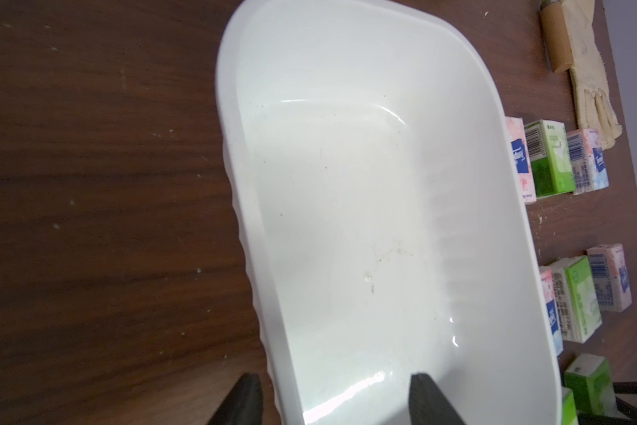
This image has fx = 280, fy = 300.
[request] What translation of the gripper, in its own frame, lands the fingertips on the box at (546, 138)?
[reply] 21.4 centimeters to the right, 2.7 centimeters up, 23.6 centimeters forward
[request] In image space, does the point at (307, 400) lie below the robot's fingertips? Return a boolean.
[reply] True
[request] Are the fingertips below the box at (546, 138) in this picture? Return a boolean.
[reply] True
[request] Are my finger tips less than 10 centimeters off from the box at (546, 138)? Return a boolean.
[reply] False
